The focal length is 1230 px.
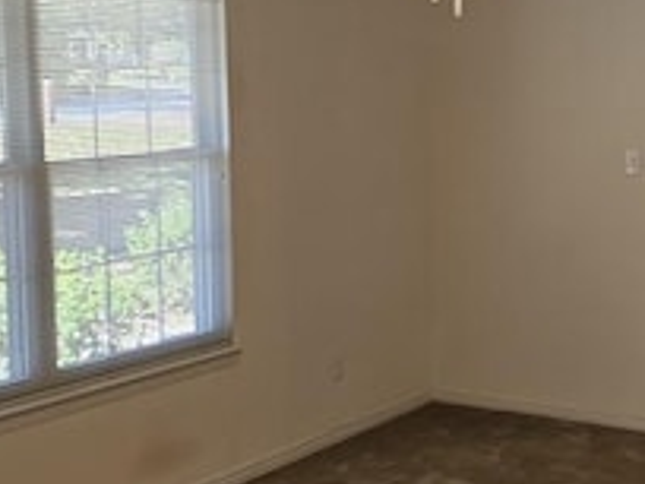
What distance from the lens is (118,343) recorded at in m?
4.41

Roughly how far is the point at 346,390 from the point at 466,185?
113 cm

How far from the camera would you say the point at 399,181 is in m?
5.65

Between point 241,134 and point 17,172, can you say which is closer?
point 17,172

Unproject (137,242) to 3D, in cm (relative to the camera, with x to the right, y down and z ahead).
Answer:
(-63, 0, 443)

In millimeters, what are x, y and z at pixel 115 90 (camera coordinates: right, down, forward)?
(-686, -514, 4258)

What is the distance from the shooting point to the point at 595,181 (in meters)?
5.39

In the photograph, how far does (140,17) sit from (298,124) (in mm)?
921

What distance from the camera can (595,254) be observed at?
17.8 ft

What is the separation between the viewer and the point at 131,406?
4.44m

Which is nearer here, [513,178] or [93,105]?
[93,105]

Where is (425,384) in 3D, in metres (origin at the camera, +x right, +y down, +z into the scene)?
(0.50, 0.69, 5.96)

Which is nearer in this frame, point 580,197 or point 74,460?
point 74,460

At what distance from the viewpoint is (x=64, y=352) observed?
4236mm

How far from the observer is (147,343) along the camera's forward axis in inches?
177

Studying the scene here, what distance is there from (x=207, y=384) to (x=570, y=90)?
6.75 feet

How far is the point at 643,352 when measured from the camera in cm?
535

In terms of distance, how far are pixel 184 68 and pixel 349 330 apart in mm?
1495

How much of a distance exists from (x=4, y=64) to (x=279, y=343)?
168 centimetres

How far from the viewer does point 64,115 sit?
13.5 feet

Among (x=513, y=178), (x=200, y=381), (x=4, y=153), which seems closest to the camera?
(x=4, y=153)

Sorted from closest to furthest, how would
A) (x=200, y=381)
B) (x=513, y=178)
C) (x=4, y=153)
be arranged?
(x=4, y=153), (x=200, y=381), (x=513, y=178)

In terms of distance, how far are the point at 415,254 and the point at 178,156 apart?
164 centimetres
